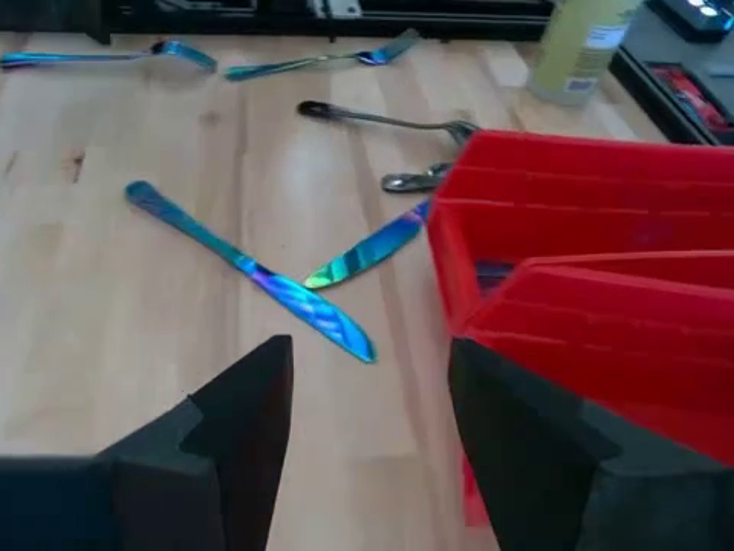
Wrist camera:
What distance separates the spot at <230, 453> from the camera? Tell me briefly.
Measured from the camera, the spot at <230, 453> is 2in away.
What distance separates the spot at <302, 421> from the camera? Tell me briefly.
Measured from the camera, the spot at <302, 421> is 11in away.
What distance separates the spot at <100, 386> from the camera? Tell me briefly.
Measured from the camera, the spot at <100, 386> is 11in away.
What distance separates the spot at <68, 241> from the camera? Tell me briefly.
Measured from the camera, the spot at <68, 241> is 13in away.
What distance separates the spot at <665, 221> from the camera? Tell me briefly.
Measured from the camera, the spot at <665, 221> is 13in away.
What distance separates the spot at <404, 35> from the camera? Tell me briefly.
Measured from the camera, the spot at <404, 35> is 21in away.
